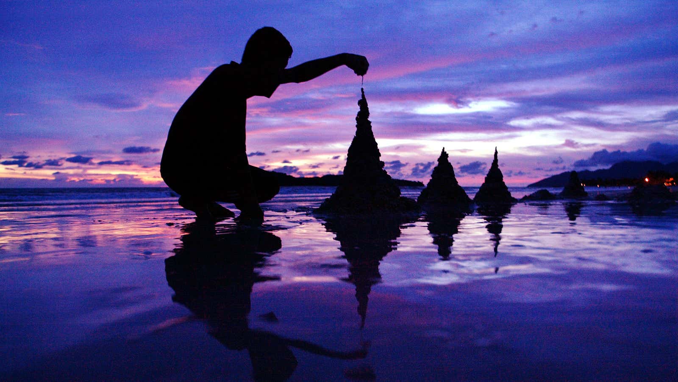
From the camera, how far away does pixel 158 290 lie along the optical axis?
2312 millimetres

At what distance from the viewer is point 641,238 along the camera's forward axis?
4.29 meters

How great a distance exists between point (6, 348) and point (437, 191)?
46.8ft

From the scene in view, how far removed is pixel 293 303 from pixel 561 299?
1369 millimetres

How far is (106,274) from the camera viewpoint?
274cm

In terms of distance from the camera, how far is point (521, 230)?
5.32m

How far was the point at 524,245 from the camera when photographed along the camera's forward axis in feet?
12.6

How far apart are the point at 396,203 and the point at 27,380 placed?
7.99 meters

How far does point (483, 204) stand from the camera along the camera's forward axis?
15.5 m

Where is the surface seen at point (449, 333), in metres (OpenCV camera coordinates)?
(0.44, 0.56, 1.59)

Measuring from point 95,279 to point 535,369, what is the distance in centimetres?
258

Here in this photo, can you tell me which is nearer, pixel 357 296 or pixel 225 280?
pixel 357 296

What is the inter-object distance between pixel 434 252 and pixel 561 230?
2.67m

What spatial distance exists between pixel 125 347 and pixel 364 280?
4.45 feet

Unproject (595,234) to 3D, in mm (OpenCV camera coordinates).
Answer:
(3029, 513, 4730)

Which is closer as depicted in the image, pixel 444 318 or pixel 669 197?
pixel 444 318

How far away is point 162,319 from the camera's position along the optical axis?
1794 mm

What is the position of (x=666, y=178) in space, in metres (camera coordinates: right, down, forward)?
(49.71, -1.96, 60.84)

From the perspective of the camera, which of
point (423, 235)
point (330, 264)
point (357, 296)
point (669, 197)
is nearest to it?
point (357, 296)

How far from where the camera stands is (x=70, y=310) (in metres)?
1.95

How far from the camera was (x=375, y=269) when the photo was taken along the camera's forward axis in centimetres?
279

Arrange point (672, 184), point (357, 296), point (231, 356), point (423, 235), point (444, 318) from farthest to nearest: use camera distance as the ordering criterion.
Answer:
point (672, 184) → point (423, 235) → point (357, 296) → point (444, 318) → point (231, 356)

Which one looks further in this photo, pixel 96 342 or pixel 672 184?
pixel 672 184
